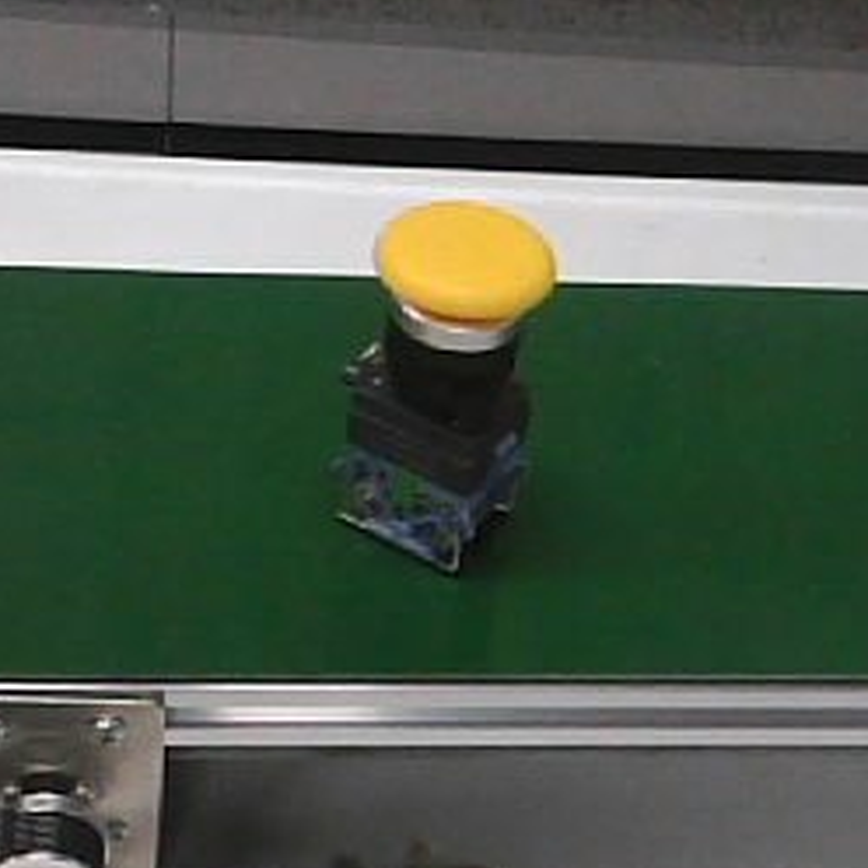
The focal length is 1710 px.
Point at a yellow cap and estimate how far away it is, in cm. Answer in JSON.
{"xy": [470, 264], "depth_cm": 34.5}
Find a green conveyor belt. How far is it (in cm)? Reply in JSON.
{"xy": [5, 474], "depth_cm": 40.1}
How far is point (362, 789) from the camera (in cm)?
43.4
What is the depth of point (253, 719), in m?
0.37
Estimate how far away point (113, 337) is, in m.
0.44
